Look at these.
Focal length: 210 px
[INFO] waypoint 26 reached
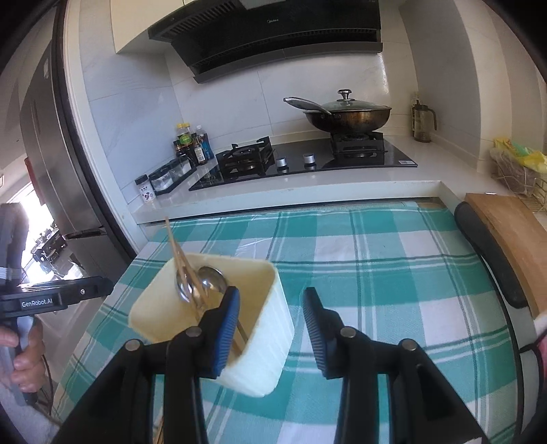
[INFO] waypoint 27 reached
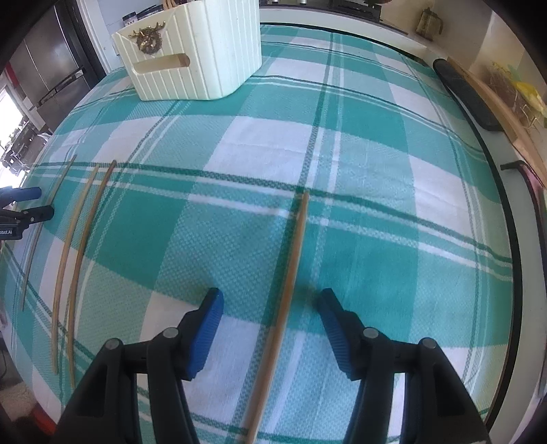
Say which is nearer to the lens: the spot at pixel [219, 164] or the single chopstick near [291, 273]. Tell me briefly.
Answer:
That would be the single chopstick near [291, 273].
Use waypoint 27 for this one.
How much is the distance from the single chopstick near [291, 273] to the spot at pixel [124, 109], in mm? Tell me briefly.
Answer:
They're about 322 millimeters apart.
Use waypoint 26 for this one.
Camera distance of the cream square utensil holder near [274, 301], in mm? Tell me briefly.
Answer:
The depth is 191 millimeters.
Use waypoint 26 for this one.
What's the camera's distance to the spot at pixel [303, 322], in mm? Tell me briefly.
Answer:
Its depth is about 285 millimeters.
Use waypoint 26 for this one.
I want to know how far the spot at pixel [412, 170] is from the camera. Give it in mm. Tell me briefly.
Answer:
It's about 465 millimeters away.
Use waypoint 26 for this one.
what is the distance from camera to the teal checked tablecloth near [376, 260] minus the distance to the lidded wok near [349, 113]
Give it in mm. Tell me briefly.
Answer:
Something like -169 millimeters.
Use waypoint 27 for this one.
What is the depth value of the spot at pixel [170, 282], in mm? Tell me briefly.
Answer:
Roughly 127 millimeters.
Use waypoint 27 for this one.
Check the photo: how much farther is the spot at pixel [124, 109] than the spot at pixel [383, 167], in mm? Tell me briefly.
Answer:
by 56 millimeters
